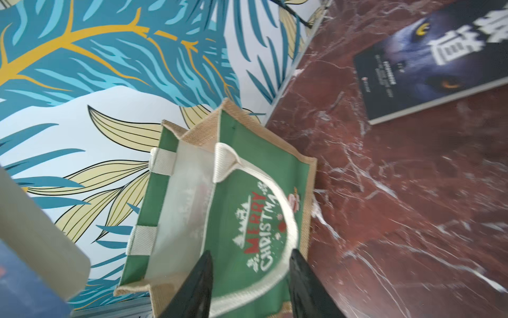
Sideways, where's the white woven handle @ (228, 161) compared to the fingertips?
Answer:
Left by 24mm.
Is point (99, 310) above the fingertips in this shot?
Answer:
No.
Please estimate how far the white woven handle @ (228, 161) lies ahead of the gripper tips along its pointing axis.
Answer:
104mm.
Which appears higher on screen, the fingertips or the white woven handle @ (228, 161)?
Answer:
The white woven handle @ (228, 161).
